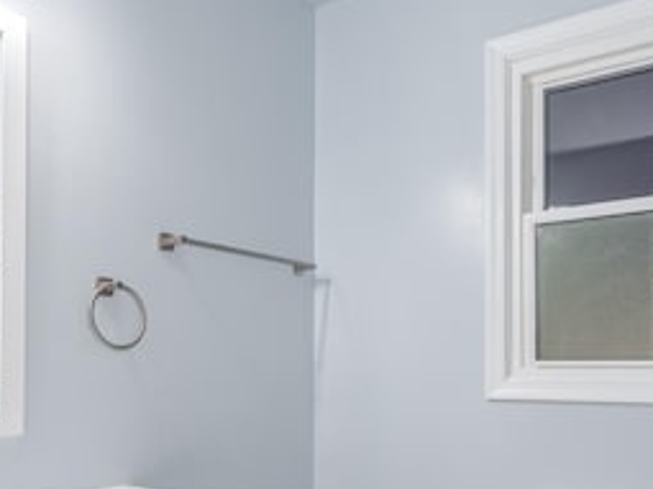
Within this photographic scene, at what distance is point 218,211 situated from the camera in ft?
6.97

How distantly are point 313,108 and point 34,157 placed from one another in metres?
1.11

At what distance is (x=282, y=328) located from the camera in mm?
2305

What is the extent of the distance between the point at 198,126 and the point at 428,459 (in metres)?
1.22

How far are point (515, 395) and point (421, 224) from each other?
0.62 metres

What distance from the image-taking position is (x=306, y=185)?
247 centimetres

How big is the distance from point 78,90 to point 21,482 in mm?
932

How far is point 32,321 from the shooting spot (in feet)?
5.23

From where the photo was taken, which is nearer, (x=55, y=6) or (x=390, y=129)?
(x=55, y=6)

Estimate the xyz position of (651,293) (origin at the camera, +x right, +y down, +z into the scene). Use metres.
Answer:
(0.90, 0.14, 1.87)

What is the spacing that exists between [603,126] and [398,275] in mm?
751

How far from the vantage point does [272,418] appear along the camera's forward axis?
2199 mm

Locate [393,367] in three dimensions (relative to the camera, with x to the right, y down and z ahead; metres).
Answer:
(0.22, 0.41, 2.22)

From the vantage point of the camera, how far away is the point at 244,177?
7.32ft

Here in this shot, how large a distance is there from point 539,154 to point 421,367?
74cm

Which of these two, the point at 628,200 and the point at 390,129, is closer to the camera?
the point at 628,200

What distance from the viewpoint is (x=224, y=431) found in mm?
2022

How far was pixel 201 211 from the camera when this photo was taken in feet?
6.77

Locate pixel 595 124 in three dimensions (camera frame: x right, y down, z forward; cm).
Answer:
(80, -34, 210)

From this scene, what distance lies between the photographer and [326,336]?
2.39m

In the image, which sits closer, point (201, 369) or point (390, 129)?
point (201, 369)
